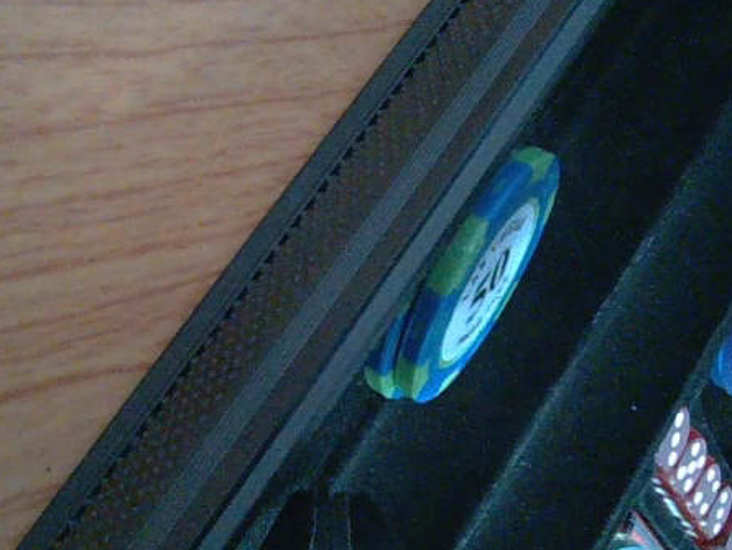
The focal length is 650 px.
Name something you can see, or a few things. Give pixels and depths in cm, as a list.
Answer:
- tilted chip (466,279): 7.9 cm

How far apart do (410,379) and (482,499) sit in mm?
34

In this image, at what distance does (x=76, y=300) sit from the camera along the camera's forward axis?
79mm

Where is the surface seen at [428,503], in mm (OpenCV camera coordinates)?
(10, 38, 106)

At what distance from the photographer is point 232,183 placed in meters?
0.090

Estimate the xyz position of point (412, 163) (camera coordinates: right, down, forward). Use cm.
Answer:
(0.5, -1.3, 7.6)

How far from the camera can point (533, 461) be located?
0.139m

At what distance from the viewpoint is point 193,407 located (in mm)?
76

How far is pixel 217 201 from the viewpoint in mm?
89

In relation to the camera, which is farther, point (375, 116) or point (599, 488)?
point (599, 488)

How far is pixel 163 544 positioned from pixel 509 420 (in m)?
0.064

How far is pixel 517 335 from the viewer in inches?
4.50

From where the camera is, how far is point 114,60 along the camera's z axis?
0.250ft

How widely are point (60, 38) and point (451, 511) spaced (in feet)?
0.289

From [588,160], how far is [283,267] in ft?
0.232

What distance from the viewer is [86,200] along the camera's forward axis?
3.04 inches

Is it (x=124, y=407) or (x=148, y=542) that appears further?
(x=124, y=407)

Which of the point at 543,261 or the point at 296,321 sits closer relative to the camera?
the point at 296,321
